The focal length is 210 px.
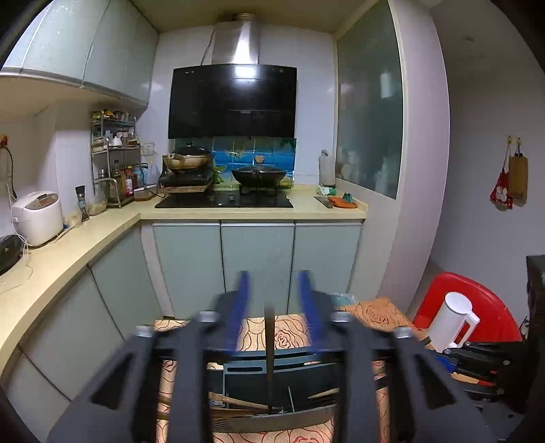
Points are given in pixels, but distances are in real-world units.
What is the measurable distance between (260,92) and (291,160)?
21.24 inches

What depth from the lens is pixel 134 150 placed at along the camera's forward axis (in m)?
1.206

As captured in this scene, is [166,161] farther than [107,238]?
Yes

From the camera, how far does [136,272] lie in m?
0.891

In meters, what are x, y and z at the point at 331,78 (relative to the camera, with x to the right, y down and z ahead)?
(0.454, -1.125, 1.269)

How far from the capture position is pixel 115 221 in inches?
30.95

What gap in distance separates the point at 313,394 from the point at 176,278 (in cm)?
104.6

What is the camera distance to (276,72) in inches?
44.41

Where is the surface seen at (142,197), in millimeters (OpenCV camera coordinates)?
(-815, -178, 1138)

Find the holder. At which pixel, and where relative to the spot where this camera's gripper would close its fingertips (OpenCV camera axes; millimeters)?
[245, 370], offset (-30, 130, 68)

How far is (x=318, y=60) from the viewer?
3.955ft

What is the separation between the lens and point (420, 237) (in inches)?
32.83

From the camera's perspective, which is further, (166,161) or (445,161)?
(166,161)

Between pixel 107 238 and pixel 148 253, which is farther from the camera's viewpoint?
pixel 148 253

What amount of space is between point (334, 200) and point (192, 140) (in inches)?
41.09

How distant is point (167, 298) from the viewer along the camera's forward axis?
3.692ft

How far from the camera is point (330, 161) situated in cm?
141.2

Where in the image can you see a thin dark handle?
(269, 341)

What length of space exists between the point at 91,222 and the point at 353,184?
149.5 cm
